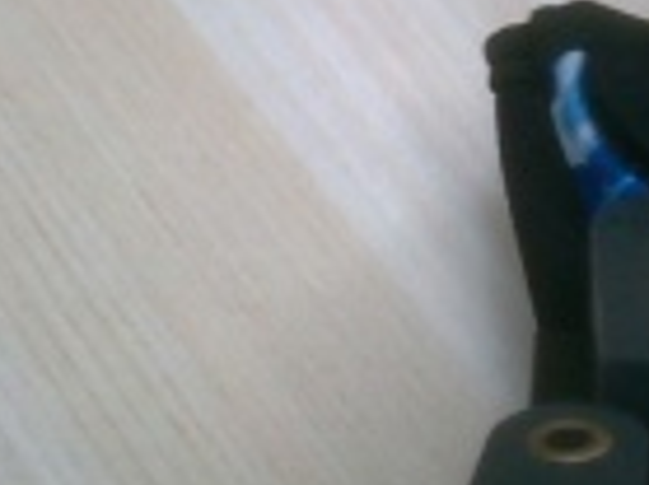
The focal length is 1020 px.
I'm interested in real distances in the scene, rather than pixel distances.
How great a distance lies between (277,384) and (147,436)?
0.017m

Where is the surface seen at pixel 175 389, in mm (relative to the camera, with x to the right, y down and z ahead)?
(-18, 19, 142)

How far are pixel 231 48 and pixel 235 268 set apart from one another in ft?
0.117

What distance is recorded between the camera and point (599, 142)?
0.110 metres

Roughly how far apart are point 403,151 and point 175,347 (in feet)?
0.136

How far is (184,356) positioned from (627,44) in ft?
0.235

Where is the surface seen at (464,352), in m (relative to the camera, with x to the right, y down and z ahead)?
(0.019, 0.015, 0.138)

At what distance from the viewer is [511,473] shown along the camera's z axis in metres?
0.065

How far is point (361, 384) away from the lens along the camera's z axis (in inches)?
5.46

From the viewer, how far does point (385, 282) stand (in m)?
0.144

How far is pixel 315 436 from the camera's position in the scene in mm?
137

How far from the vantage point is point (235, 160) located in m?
0.154

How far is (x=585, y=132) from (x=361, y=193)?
0.045 metres

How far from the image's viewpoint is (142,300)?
0.485ft

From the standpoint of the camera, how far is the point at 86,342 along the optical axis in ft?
0.481

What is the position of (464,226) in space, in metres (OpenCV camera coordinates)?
(0.020, -0.002, 0.145)

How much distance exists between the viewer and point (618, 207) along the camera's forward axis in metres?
0.099
